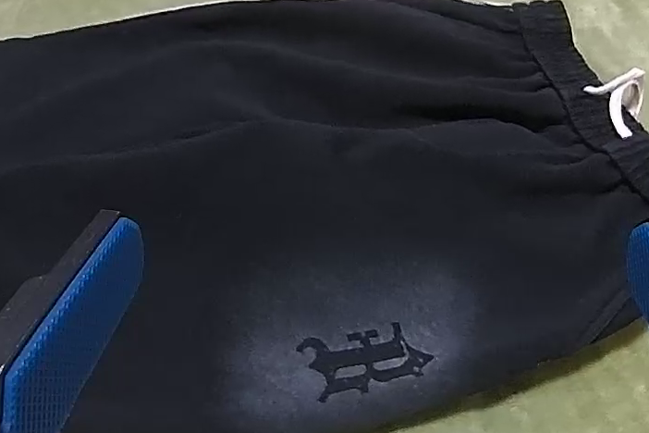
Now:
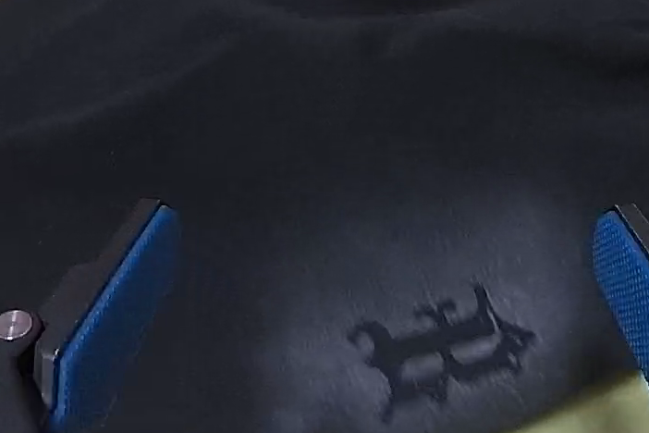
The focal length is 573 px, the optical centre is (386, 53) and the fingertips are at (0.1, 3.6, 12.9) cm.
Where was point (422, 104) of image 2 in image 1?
[370, 194]
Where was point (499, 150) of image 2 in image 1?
[422, 234]
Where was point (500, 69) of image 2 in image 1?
[430, 177]
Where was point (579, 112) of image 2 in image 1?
[483, 214]
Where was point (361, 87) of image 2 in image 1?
[328, 176]
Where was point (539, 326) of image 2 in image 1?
[438, 353]
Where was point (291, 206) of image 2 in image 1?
[265, 253]
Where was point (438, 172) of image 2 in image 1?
[376, 243]
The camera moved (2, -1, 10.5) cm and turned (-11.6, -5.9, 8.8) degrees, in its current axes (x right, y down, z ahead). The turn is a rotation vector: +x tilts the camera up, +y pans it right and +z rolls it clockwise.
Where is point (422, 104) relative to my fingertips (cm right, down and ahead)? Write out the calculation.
Same point in image 1: (370, 194)
Lens distortion: too large to triangulate
Estimated depth ≈ 26.3 cm
Right of the camera = (x − centre x) × depth / focal length = (422 − 386) × 26.3 / 573 = 1.7 cm
Down from the camera = (y − centre y) × depth / focal length = (104 − 53) × 26.3 / 573 = 2.3 cm
From the fingertips = (right, down, depth) − fingertips = (1.7, 2.3, 26.3) − (0.1, 3.6, 12.9) = (1.6, -1.3, 13.4) cm
Between the fingers? no
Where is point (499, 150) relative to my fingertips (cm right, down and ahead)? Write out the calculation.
Same point in image 1: (422, 234)
Lens distortion: too large to triangulate
Estimated depth ≈ 25.2 cm
Right of the camera = (x − centre x) × depth / focal length = (499 − 386) × 25.2 / 573 = 5.0 cm
Down from the camera = (y − centre y) × depth / focal length = (150 − 53) × 25.2 / 573 = 4.3 cm
From the fingertips = (right, down, depth) − fingertips = (5.0, 4.3, 25.2) − (0.1, 3.6, 12.9) = (4.9, 0.7, 12.3) cm
Between the fingers? no
